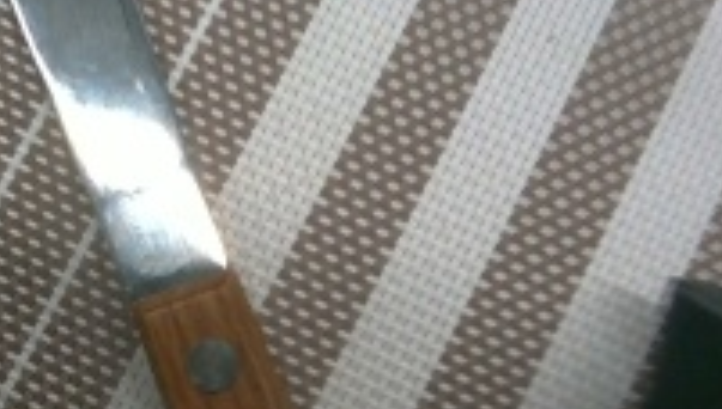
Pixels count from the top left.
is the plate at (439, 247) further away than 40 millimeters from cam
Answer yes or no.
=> no plate in view
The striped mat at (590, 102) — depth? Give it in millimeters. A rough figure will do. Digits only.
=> 109
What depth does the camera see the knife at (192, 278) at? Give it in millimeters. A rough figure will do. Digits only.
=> 88
